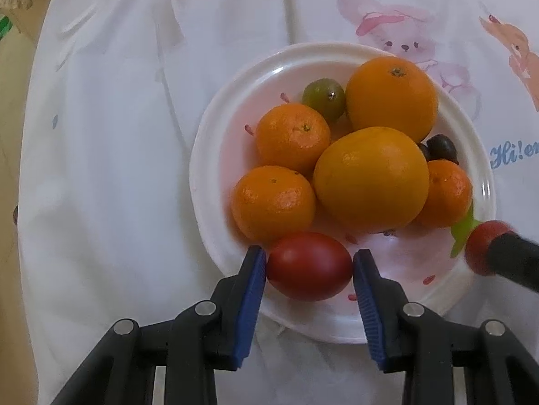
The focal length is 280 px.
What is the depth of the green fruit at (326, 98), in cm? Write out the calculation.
True size ~ 3.0 cm
Opposite edges: (308, 84), (345, 112)
Size in the image = sqrt((345 - 308)**2 + (112 - 84)**2) = 46 px
Depth = focal length * true size / size in the image = 280 * 3.0 / 46 = 18.3 cm
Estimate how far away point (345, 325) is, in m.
0.131
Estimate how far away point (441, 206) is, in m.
0.153
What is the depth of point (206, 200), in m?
0.141
